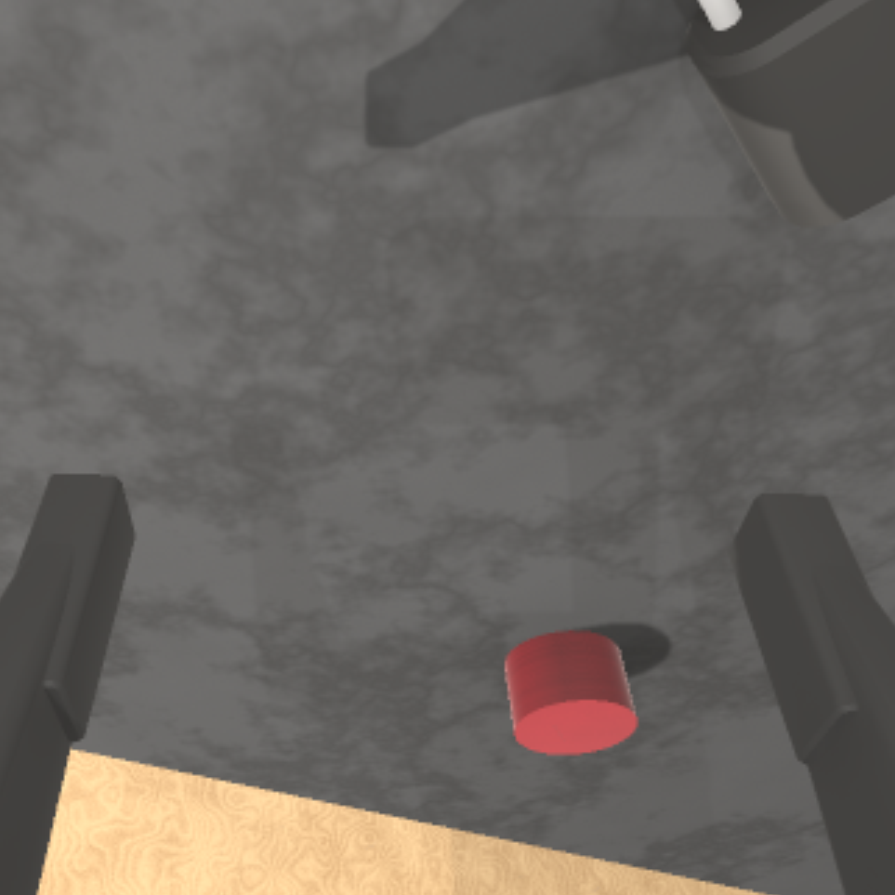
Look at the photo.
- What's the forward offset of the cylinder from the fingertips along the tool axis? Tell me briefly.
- Approx. 5.6 cm.
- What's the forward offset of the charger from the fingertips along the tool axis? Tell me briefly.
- Approx. 5.0 cm.
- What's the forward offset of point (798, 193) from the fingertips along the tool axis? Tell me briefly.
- Approx. 5.3 cm.
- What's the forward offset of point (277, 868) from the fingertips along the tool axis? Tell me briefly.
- Approx. 7.1 cm.
